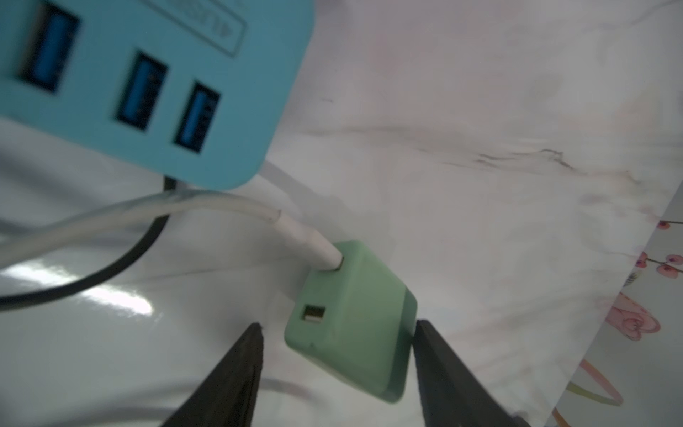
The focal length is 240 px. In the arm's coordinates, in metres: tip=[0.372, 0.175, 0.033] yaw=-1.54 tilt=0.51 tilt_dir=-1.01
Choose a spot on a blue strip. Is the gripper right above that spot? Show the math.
Blue strip: at (258, 93)
Going straight down, the gripper lands at: (335, 341)
Error right in the image: about -0.027 m
Error up in the image: about 0.081 m
Image right, in the arm's axes = (cos(yaw), sin(yaw)) = (cos(-1.54), sin(-1.54)) = (0.031, -1.000)
Image up, in the arm's axes = (-sin(yaw), cos(yaw)) = (1.000, 0.031)
Move = error right * image right + error up * image up = -0.027 * (0.031, -1.000) + 0.081 * (1.000, 0.031) = (0.080, 0.030) m
Goal = tip + move = (0.372, 0.175) + (0.080, 0.030) = (0.452, 0.205) m
Length of the move = sqrt(0.080^2 + 0.030^2) = 0.085 m
Lined up (within 0.02 m)? 0.085 >= 0.02, so no
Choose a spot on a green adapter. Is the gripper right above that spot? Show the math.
Green adapter: at (355, 332)
Going straight down, the gripper lands at: (335, 341)
Error right in the image: about -0.001 m
Error up in the image: about 0.015 m
Image right, in the arm's axes = (cos(yaw), sin(yaw)) = (cos(-1.54), sin(-1.54)) = (0.031, -1.000)
Image up, in the arm's axes = (-sin(yaw), cos(yaw)) = (1.000, 0.031)
Move = error right * image right + error up * image up = -0.001 * (0.031, -1.000) + 0.015 * (1.000, 0.031) = (0.015, 0.001) m
Goal = tip + move = (0.372, 0.175) + (0.015, 0.001) = (0.387, 0.176) m
Length of the move = sqrt(0.015^2 + 0.001^2) = 0.015 m
Lined up (within 0.02 m)? 0.015 < 0.02, so yes
